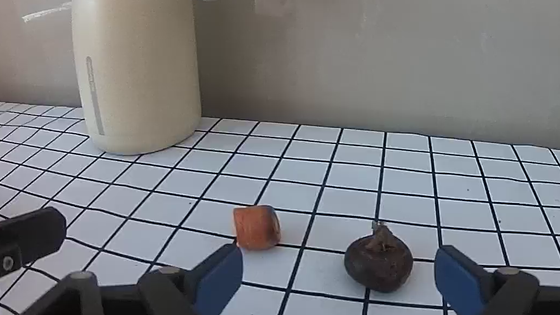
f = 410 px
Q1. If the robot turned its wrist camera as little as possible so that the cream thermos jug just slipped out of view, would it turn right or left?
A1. Right

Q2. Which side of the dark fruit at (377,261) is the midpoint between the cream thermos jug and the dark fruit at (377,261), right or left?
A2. Left

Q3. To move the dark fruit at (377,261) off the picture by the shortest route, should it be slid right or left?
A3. Right

